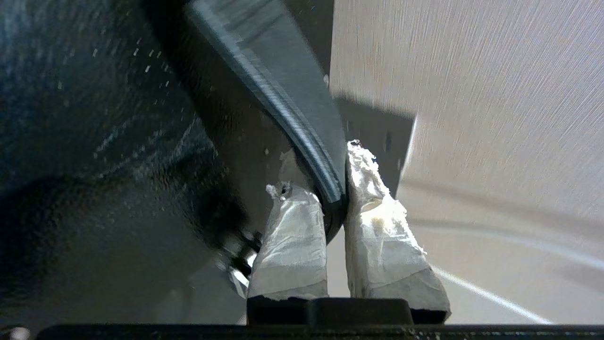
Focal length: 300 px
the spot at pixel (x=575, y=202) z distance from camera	27.8 centimeters
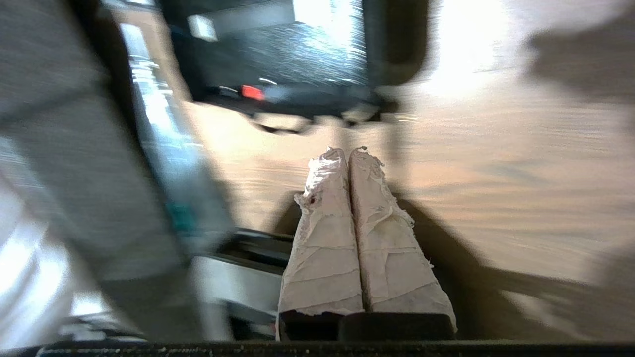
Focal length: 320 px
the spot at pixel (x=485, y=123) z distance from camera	46.6 centimeters
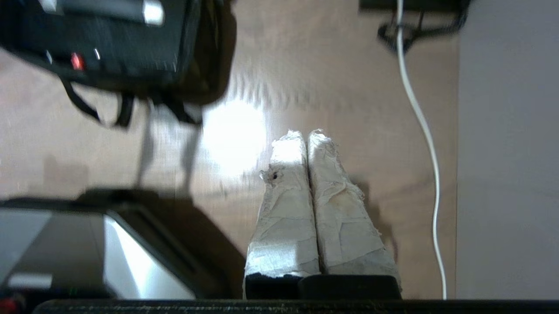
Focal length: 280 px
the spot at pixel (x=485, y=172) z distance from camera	52.1 centimeters
